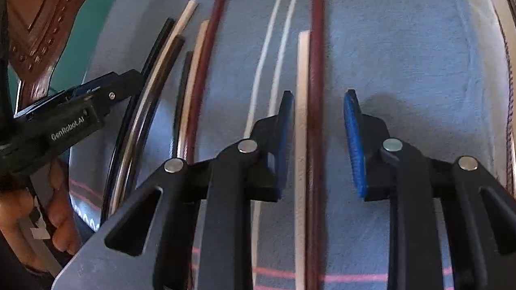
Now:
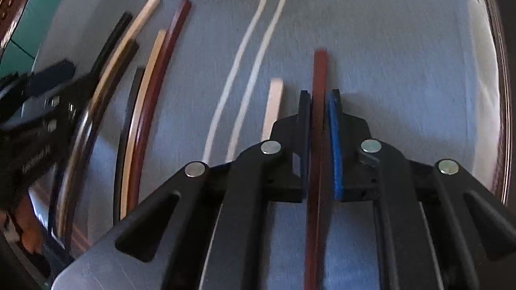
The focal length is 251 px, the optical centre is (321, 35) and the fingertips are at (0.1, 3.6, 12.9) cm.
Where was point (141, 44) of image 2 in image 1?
[186, 38]
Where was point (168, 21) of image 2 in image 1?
[208, 14]
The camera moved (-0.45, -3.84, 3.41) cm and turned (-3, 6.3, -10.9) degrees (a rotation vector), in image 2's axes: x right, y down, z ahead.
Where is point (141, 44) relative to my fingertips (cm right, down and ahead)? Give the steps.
Match in image 1: (186, 38)
Lens distortion: too large to triangulate
Depth by eye: about 15.0 cm
Right of the camera: about -13.3 cm
Down from the camera: about 0.7 cm
From the fingertips = (right, down, depth) - fingertips = (-13.3, 0.7, 15.0) - (0.1, 3.6, 12.9) = (-13.4, -2.9, 2.1) cm
Between the fingers? no
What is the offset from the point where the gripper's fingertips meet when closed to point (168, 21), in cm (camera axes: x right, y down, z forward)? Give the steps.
Match in image 1: (208, 14)
Lens distortion: large, but it mostly cancels out here
Corrected for the turn = (208, 14) rotated by (3, -6.3, 10.9) degrees = (180, -26)
Shift in y = -26 - 21 = -47 px
Pixels from centre = -26 - 35 = -61 px
Depth = (focal length * move down - pixels from centre * move ahead) / shift = (251 * (-3.84) - (-61) * 3.41) / (-47) = (-963.84 - (-208.01)) / (-47) = -755.83 / (-47) = 16.1 cm
Right of the camera: about -11.3 cm
Down from the camera: about -1.0 cm
From the fingertips = (right, down, depth) - fingertips = (-11.3, -1.0, 16.1) - (0.1, 3.6, 12.9) = (-11.4, -4.6, 3.2) cm
Between the fingers? no
